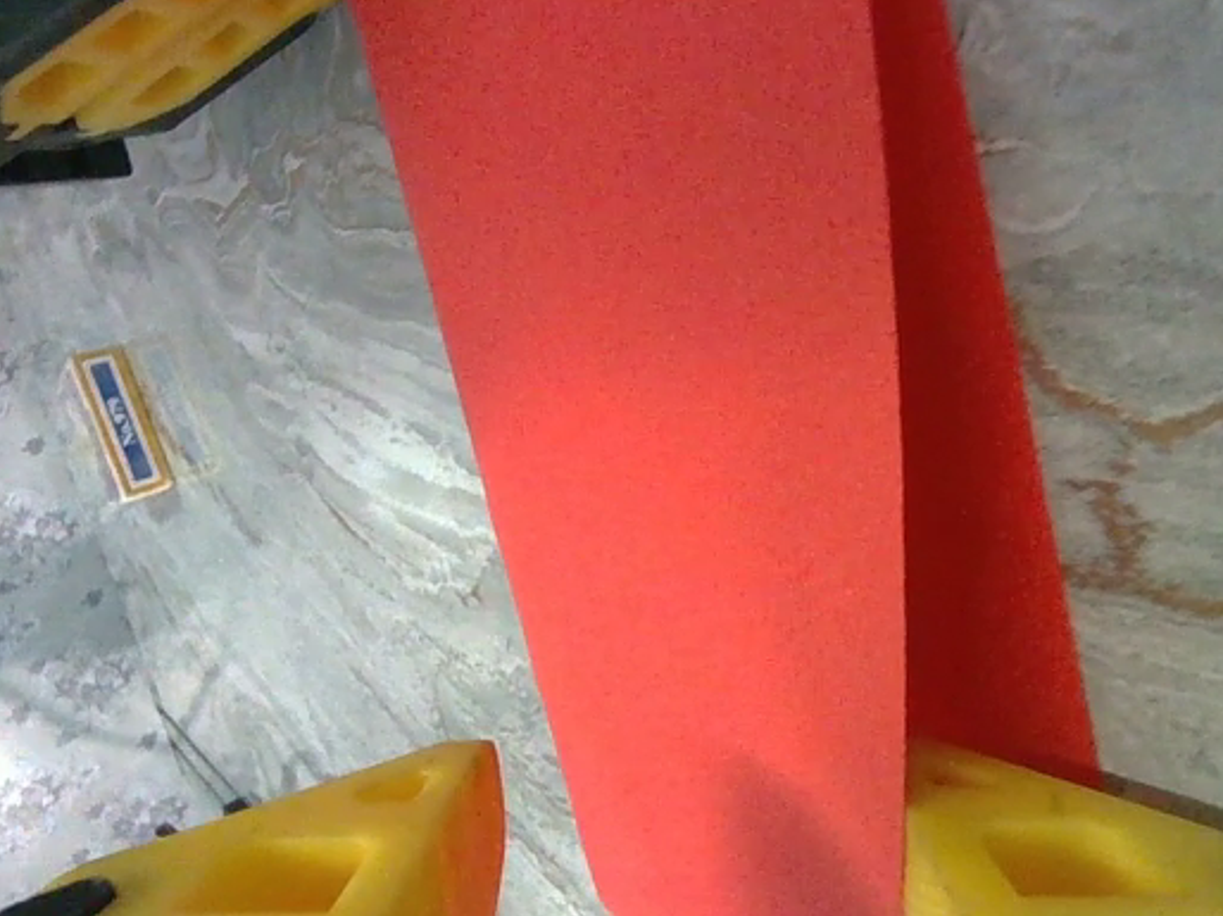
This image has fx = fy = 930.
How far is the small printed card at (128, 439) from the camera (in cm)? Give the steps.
Actual span ≈ 5.9 cm
Endpoints: (96, 352), (149, 495)
Apparent span = √((149 − 96)² + (495 − 352)²) = 153 px
Depth = focal length × actual span ÷ apparent span = 930 × 5.9 ÷ 153 = 35.9 cm
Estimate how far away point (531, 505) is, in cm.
14.6
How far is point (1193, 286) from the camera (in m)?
0.066
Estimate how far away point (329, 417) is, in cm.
20.9
